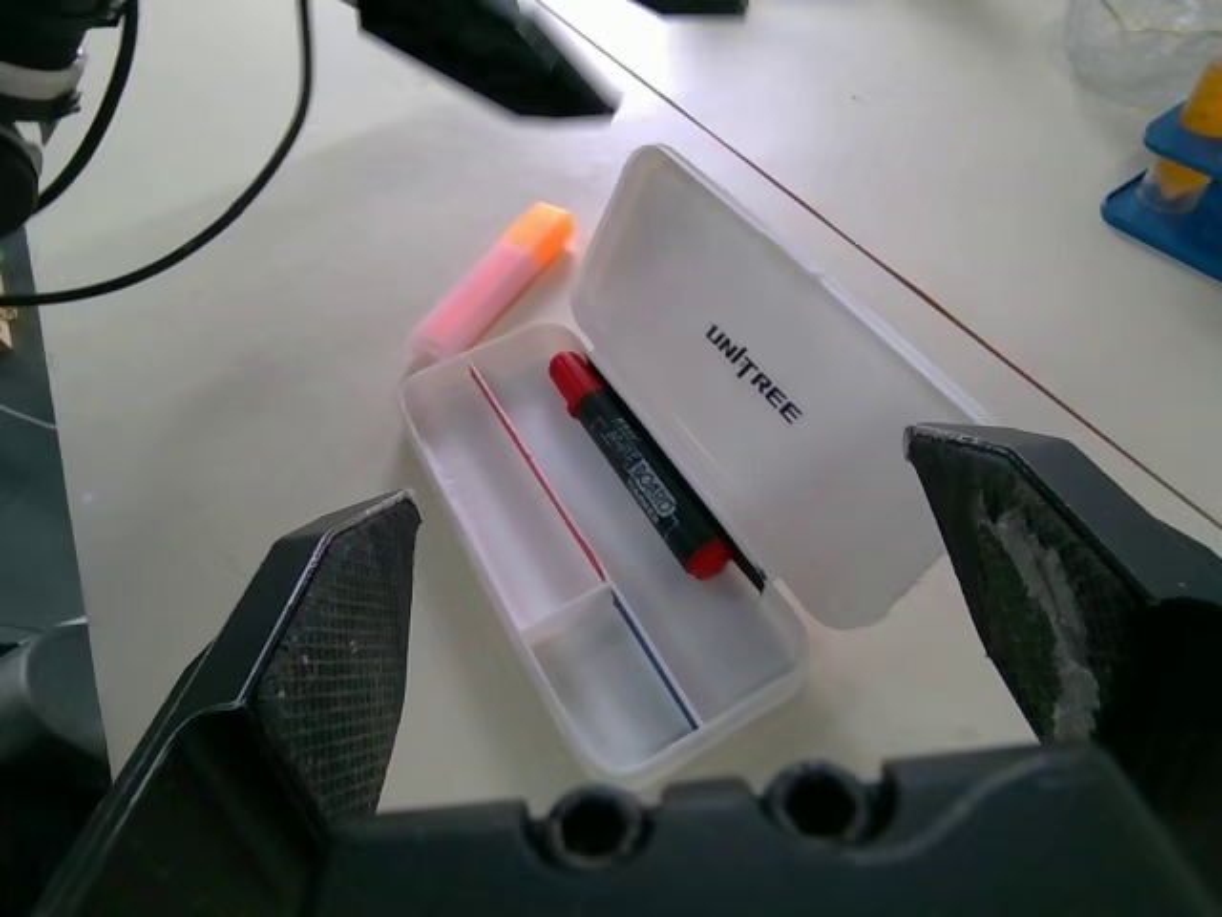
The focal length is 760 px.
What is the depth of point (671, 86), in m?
0.50
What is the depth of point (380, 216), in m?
0.42
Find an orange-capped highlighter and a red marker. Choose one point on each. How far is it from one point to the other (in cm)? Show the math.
Orange-capped highlighter: at (531, 243), depth ≈ 38.5 cm
Red marker: at (652, 478), depth ≈ 29.5 cm
Difference across the image ≈ 13.0 cm
Depth difference = 38.5 − 29.5 = 9.0 cm
Straight-line distance = √(difference across the image² + depth difference²) = √(13.0² + 9.0²) = 15.8 cm
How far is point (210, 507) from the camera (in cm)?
31.3
